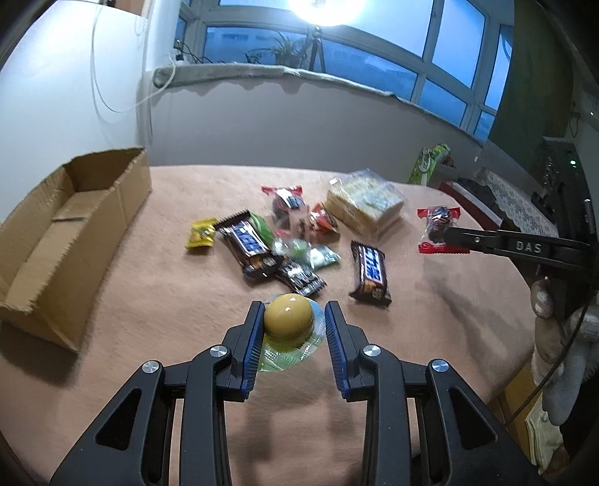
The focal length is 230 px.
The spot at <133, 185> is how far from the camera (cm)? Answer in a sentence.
The range from the camera to the spot at <133, 185> is 20.7 centimeters.

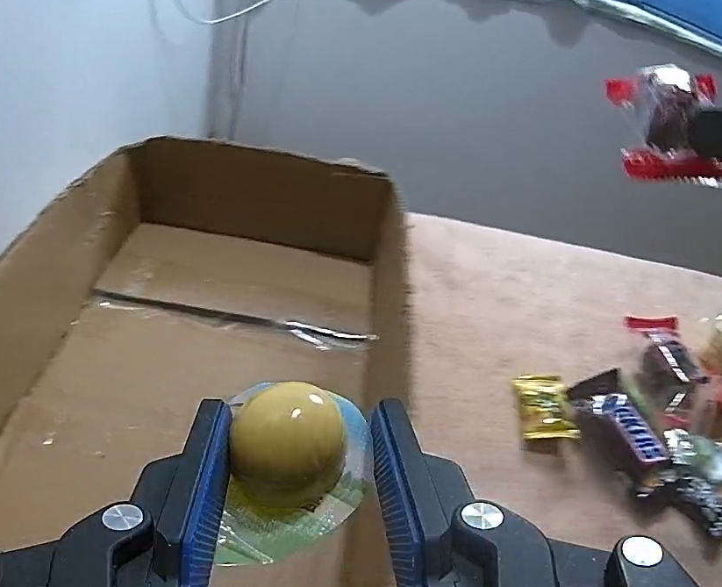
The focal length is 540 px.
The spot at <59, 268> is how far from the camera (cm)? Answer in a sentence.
The range from the camera to the spot at <59, 268> is 23.7 centimeters.

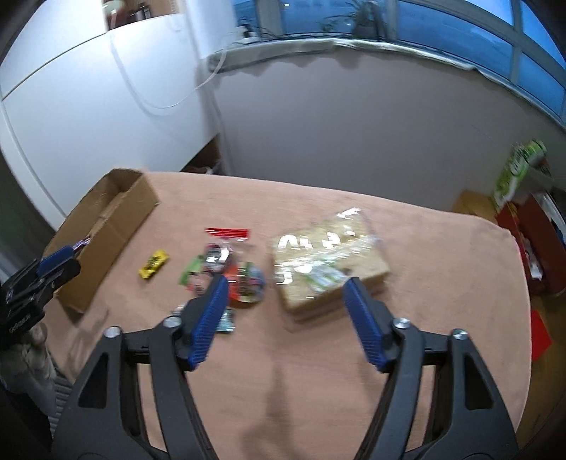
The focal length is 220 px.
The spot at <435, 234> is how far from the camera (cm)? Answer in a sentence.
The range from the camera to the spot at <435, 234> is 23.3 centimeters.

